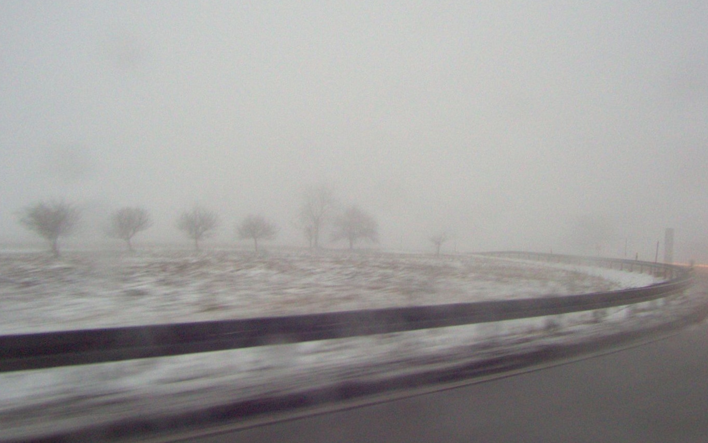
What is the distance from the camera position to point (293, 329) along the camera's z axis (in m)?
5.66

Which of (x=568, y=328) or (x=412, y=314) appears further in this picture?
(x=568, y=328)

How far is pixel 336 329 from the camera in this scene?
5900 mm

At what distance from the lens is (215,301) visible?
1138 centimetres

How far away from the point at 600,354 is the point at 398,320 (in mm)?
3127

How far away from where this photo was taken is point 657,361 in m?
7.14

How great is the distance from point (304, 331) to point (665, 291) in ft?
39.2

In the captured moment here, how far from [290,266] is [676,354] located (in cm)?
2124

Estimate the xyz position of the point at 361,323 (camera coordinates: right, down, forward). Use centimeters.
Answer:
(9, 119, 619)

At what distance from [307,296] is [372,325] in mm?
7217

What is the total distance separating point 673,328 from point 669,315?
6.63 feet

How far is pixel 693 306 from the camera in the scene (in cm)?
1384

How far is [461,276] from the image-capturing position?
894 inches

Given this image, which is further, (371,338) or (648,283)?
(648,283)

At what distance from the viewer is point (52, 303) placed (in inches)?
444

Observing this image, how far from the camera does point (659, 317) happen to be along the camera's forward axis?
37.5 feet

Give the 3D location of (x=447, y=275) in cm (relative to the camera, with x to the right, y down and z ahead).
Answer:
(384, 219, 2120)

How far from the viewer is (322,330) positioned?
581cm

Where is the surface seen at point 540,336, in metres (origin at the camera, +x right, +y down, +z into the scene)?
(3.14, 1.87, 8.65)

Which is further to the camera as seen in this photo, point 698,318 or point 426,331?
point 698,318

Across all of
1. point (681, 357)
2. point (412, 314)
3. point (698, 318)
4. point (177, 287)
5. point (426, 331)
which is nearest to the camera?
point (412, 314)

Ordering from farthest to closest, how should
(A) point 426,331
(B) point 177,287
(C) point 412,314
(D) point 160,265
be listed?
(D) point 160,265 > (B) point 177,287 > (A) point 426,331 > (C) point 412,314

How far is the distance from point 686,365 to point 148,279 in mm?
16528
